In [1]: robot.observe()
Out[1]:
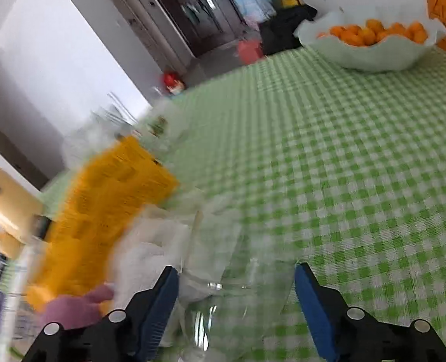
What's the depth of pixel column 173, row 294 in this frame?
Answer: 0.10m.
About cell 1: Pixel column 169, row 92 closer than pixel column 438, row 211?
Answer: No.
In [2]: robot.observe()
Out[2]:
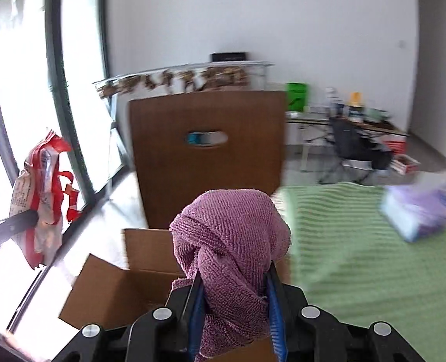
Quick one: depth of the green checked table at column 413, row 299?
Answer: 0.21m.
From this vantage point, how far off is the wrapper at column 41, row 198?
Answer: 0.19m.
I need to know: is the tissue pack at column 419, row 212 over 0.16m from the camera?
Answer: Yes.
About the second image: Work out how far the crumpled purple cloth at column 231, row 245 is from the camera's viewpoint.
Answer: 0.10m.
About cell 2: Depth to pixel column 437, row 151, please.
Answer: 2.47m.
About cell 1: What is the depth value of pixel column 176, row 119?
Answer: 0.33m.
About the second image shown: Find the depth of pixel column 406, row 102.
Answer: 1.95m.
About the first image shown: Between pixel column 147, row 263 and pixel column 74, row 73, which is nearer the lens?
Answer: Pixel column 147, row 263.
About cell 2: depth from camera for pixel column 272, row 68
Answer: 2.04m.
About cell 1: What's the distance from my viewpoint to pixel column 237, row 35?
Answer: 3.92m.
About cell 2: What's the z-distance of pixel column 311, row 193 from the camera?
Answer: 0.44m.
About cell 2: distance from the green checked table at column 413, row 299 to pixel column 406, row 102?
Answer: 2.67m.
